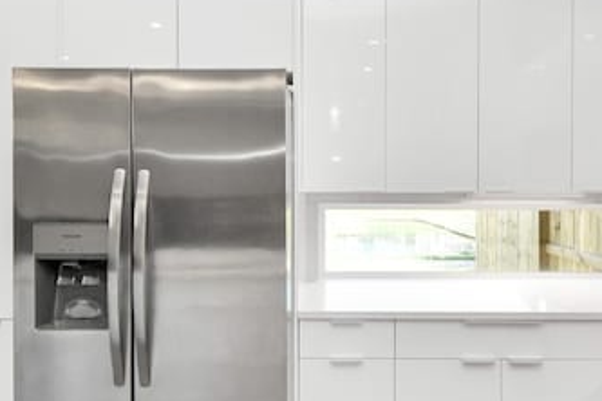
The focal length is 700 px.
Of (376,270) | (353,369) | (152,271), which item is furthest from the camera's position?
(376,270)

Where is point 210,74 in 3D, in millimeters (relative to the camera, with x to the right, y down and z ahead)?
(-276, -386, 2142)

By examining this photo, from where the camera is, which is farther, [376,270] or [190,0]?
[376,270]

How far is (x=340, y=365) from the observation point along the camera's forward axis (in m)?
2.60

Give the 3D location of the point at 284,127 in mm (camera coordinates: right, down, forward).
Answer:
(-48, -225, 2135)

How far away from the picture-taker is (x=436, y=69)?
2915mm

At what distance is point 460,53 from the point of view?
2902 mm

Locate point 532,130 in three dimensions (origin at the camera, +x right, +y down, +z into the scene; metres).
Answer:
(0.98, -0.30, 2.90)

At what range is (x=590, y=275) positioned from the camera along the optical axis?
10.8 feet

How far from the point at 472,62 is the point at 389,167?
564 mm

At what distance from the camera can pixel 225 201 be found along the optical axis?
2.14 m

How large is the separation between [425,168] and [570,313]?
32.6 inches

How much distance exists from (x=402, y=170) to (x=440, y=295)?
21.7 inches

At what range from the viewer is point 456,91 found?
2909mm

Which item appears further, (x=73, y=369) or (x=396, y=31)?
(x=396, y=31)

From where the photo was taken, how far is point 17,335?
222cm

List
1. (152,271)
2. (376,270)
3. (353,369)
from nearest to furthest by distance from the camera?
1. (152,271)
2. (353,369)
3. (376,270)

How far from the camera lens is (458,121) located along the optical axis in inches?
115

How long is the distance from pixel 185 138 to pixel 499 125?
142cm

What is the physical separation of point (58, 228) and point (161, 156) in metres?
0.39

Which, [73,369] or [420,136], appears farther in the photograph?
[420,136]

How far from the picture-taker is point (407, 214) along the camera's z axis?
3278mm

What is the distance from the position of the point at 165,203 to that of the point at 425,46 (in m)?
1.38
